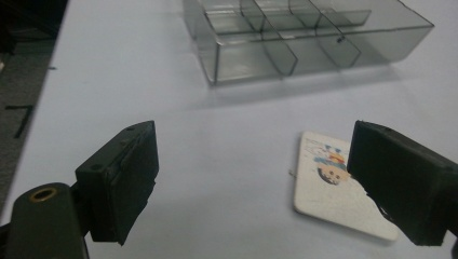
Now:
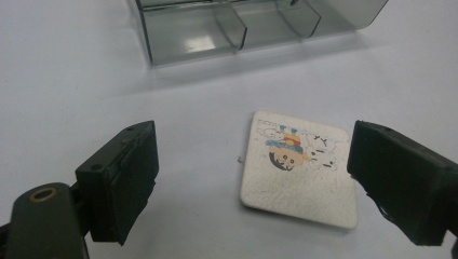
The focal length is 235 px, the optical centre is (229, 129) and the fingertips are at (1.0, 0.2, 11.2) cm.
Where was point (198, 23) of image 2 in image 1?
[252, 53]
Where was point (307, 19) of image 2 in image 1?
[346, 54]
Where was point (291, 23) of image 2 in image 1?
[331, 56]
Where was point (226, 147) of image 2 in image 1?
[278, 161]
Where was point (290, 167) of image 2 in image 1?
[336, 182]
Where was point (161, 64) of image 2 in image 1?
[220, 85]
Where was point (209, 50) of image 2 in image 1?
[260, 75]
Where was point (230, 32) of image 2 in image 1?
[279, 62]
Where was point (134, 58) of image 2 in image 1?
[195, 79]
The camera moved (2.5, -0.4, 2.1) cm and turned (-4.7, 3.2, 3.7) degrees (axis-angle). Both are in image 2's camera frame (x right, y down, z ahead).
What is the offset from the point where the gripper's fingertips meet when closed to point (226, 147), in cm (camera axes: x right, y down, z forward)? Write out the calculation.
Match in image 1: (278, 161)
Lens distortion: small
Corrected for the turn = (278, 161) rotated by (4.7, -3.2, -3.7) degrees = (265, 139)
Parallax in x = 265 - 226 = 39 px
Pixels from centre = 265 - 229 = 36 px
Depth = (focal length * move right - pixels from centre * move ahead) / parallax = (235 * 2.5 - 36 * 2.1) / 39 = (587.5 - 75.6) / 39 = 511.9 / 39 = 13.1 cm
Right of the camera = (x - centre x) * depth / focal length = (226 - 229) * 13.1 / 235 = -0.2 cm
Down from the camera = (y - centre y) * depth / focal length = (147 - 129) * 13.1 / 235 = 1.0 cm
Offset = (right, down, depth) - fingertips = (-0.2, 1.0, 13.1) - (1.0, 0.2, 11.2) = (-1.2, 0.8, 1.9) cm
If I closed now, would that point be between the fingertips? no
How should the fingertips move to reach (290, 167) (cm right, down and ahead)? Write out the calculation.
Match in image 1: (336, 182)
Lens distortion: small
Corrected for the turn = (336, 182) rotated by (4.7, -3.2, -3.7) degrees = (322, 155)
Parallax in x = 322 - 290 = 32 px
Pixels from centre = 322 - 229 = 93 px
Depth = (focal length * move right - pixels from centre * move ahead) / parallax = (235 * 2.5 - 93 * 2.1) / 32 = (587.5 - 195.3) / 32 = 392.2 / 32 = 12.3 cm
Right of the camera = (x - centre x) * depth / focal length = (290 - 229) * 12.3 / 235 = 3.2 cm
Down from the camera = (y - centre y) * depth / focal length = (167 - 129) * 12.3 / 235 = 2.0 cm
Offset = (right, down, depth) - fingertips = (3.2, 2.0, 12.3) - (1.0, 0.2, 11.2) = (2.2, 1.8, 1.1) cm
If I closed now, would that point be between the fingertips? no
